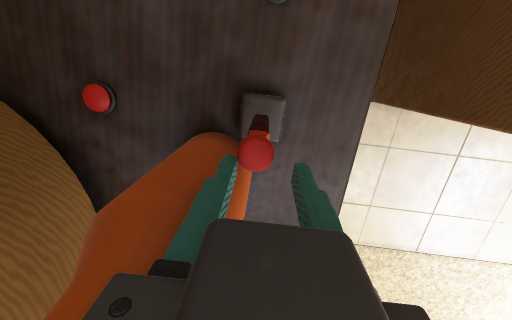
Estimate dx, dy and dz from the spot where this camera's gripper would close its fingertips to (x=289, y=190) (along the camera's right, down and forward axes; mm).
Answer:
(44, 39, 173)

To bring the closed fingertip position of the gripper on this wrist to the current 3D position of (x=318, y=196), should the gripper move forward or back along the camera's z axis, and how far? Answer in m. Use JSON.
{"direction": "back", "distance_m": 0.046}

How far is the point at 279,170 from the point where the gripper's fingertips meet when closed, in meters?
0.165

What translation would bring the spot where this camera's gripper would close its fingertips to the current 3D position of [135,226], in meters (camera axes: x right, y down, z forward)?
(-0.077, 0.032, -0.036)

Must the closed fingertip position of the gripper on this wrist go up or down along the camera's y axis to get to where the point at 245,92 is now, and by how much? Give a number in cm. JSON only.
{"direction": "up", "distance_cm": 9.5}

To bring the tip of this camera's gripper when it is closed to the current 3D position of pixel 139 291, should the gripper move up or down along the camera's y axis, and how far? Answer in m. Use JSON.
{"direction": "down", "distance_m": 0.025}

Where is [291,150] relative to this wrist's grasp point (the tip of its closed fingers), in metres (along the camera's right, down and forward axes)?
(0.043, -0.020, 0.152)

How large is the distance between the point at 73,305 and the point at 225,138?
0.738ft

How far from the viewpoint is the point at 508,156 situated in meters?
1.184

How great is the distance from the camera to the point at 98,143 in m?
0.332

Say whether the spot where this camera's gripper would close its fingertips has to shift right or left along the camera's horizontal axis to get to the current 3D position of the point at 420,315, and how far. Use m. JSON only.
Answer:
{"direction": "right", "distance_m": 0.034}

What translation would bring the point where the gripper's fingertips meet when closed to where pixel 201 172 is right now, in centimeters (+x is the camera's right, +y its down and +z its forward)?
(-5.3, 0.4, 2.5)

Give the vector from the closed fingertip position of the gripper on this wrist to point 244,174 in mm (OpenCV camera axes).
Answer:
(-20, 10, 96)

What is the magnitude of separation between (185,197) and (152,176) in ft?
0.143

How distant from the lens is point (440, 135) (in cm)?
116.6

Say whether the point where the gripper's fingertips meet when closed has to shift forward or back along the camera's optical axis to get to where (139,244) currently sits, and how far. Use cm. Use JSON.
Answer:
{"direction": "back", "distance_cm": 4.3}

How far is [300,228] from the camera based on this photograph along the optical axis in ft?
0.161

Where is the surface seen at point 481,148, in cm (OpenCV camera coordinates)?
(116.6, -5.9, 117.8)

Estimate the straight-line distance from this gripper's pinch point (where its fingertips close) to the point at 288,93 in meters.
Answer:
0.160

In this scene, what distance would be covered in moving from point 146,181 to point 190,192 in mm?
37
